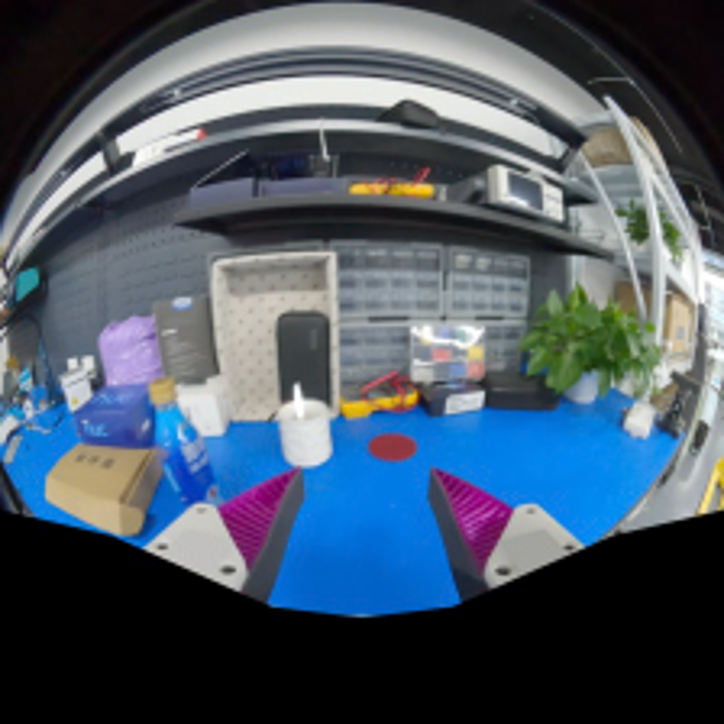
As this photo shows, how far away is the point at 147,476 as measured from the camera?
0.32 meters

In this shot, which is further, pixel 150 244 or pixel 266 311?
pixel 150 244

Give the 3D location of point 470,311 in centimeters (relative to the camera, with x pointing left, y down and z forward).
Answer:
(-27.8, -12.7, 69.5)

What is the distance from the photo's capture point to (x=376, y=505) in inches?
14.40

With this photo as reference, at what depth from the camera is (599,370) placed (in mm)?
493

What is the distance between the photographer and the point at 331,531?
32.0 centimetres

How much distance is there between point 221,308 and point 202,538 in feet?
1.76

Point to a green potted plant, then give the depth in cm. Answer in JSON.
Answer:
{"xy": [596, 340], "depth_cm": 48.8}

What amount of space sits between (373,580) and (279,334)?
18.09 inches

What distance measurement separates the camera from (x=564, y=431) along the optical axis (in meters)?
0.50

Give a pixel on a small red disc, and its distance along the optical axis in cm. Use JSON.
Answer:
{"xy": [392, 447], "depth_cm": 50.2}

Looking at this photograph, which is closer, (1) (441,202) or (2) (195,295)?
(1) (441,202)

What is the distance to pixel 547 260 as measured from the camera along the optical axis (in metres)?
0.85

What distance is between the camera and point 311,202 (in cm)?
43.7

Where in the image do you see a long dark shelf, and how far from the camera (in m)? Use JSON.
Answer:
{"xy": [357, 202], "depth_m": 0.449}

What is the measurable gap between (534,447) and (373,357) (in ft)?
1.41

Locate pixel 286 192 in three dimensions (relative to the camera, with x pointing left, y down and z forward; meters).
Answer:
(0.167, -0.361, 0.512)

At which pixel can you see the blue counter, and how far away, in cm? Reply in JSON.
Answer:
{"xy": [357, 518], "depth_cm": 34.2}

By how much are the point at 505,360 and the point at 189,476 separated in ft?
2.64

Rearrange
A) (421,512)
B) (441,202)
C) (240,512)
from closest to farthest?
(240,512), (421,512), (441,202)

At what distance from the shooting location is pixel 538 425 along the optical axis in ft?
1.78

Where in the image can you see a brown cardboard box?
(105, 486)

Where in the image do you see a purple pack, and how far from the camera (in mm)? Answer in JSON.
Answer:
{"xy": [130, 350], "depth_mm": 505}
